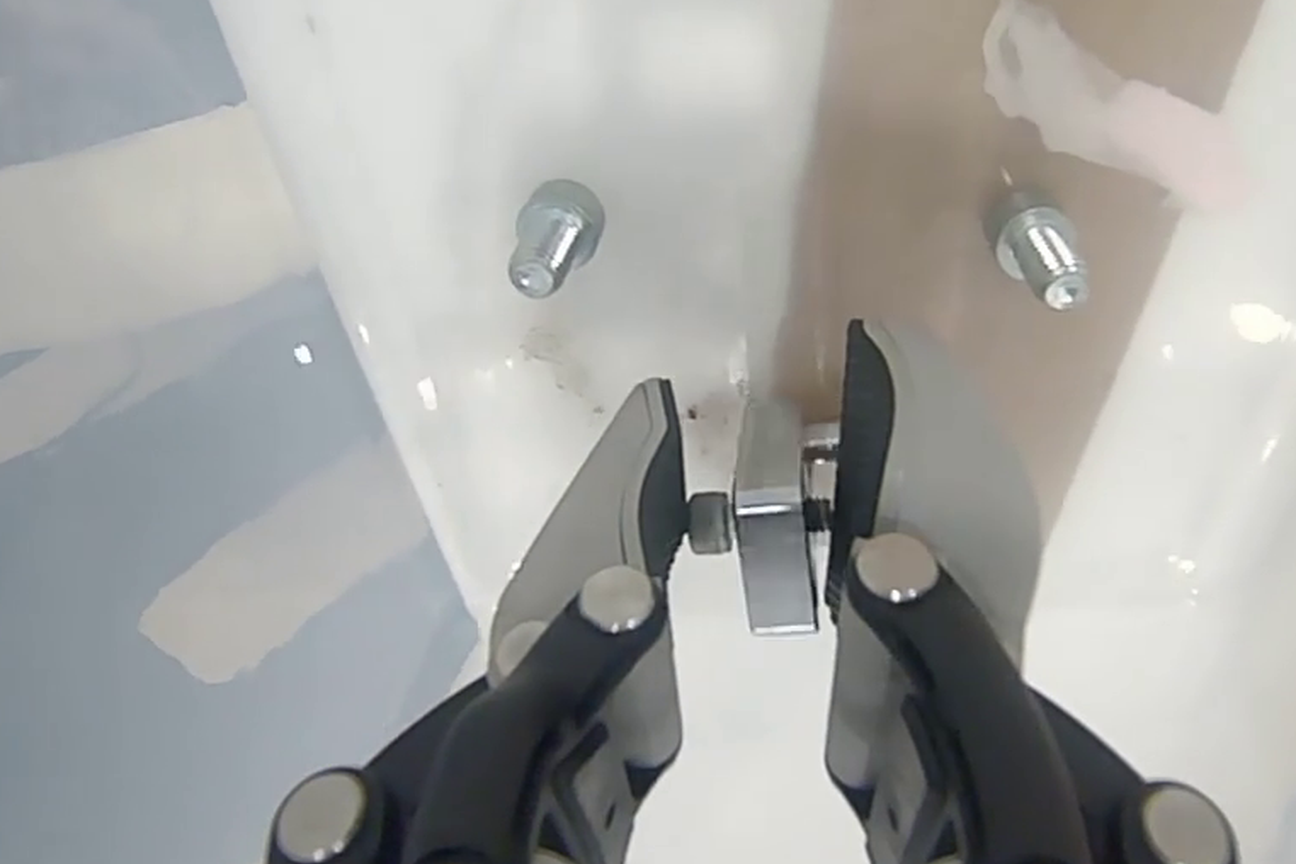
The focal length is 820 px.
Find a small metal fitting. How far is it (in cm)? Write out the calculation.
Pixel: (562, 220)
Opposite edges: (525, 294), (580, 185)
Span in pixels = sqrt((580 - 525)^2 + (294 - 185)^2) = 122 px
Physical span ≈ 1.9 cm
Distance from the camera = focal length * physical span / span in pixels = 820 * 1.9 / 122 = 12.8 cm
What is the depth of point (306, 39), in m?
0.11
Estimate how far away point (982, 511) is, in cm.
9.6
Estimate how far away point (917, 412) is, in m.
0.10
